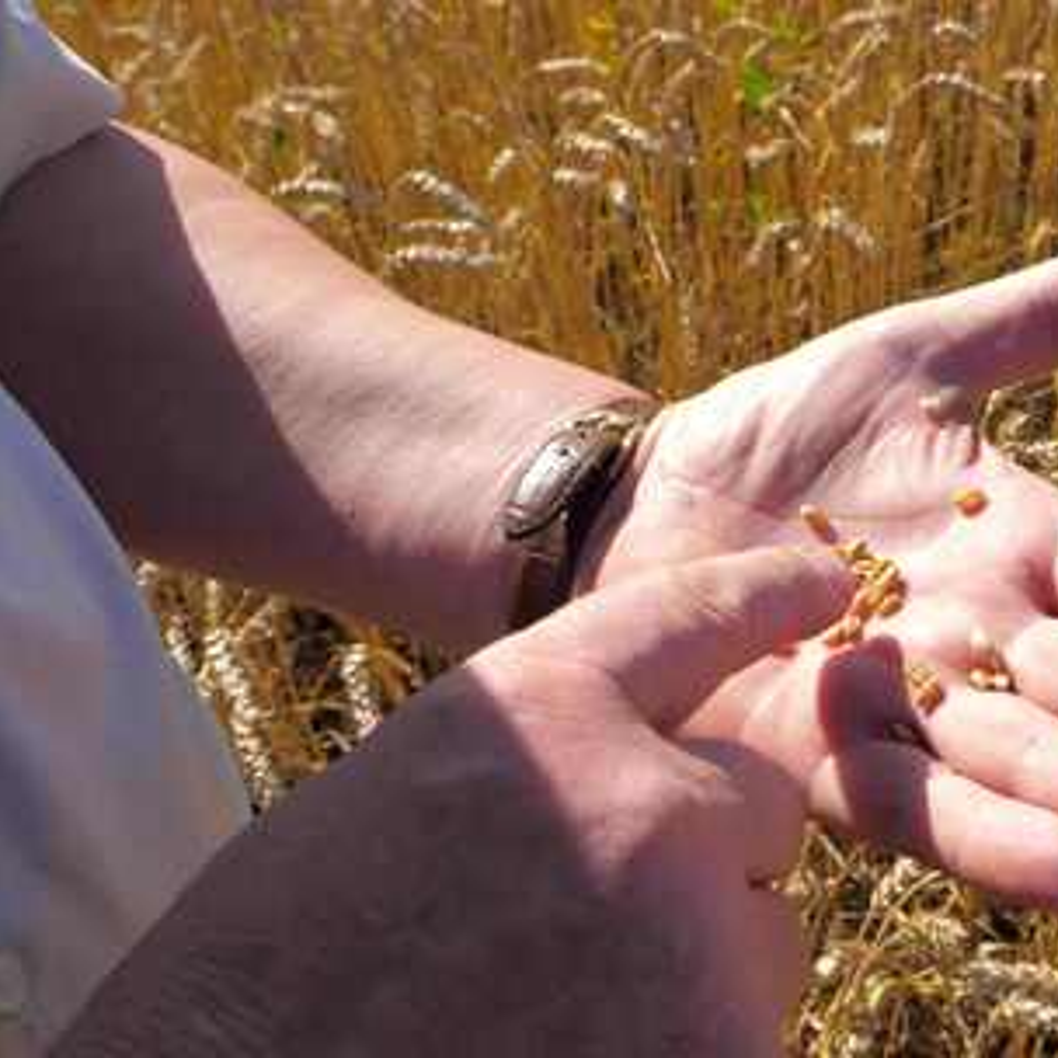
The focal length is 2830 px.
<question>Give me the depth of the wristwatch.</question>
<answer>About 69.0 cm.</answer>
